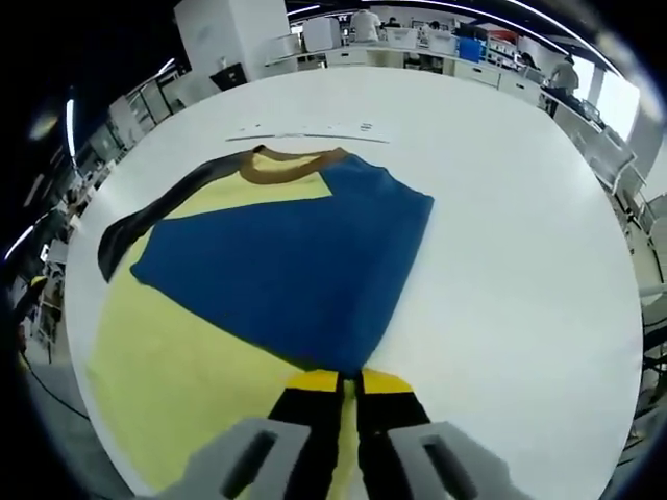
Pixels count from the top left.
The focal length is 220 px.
Is the point at 278,235 less than 4 in from the camera?
1) Yes
2) No
2)
Is the thin pale strip at 307,130 less than 6 in from the camera?
1) Yes
2) No
2)
Is the point at 266,228 less than 4.1 in from the camera?
1) No
2) Yes
1)
